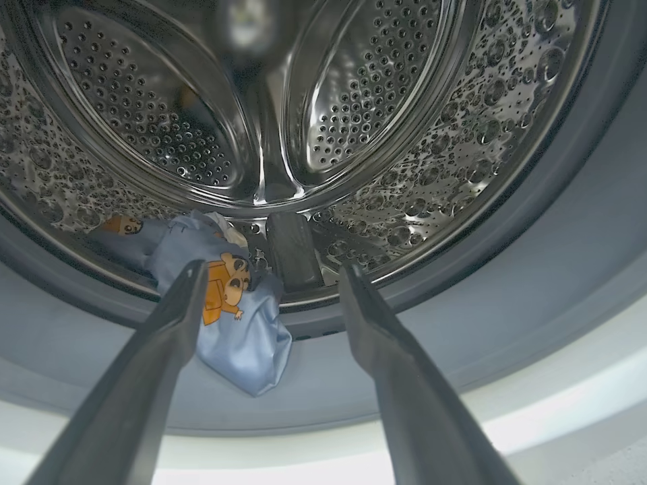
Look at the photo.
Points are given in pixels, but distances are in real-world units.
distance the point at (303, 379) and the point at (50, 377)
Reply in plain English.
14.7 centimeters or so.
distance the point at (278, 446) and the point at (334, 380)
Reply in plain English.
5.5 centimeters or so.
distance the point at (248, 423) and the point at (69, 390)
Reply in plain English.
10.3 centimeters or so.
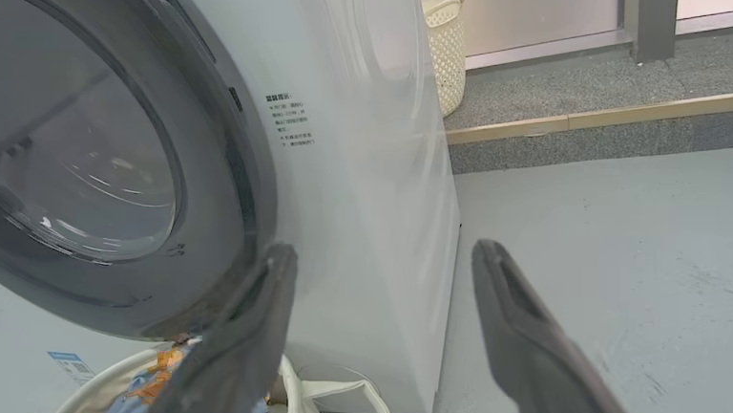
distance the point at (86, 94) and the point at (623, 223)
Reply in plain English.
85.6 centimeters or so.
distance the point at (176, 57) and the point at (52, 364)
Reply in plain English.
92.1 centimeters or so.
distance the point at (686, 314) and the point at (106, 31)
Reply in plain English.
78.3 centimeters or so.
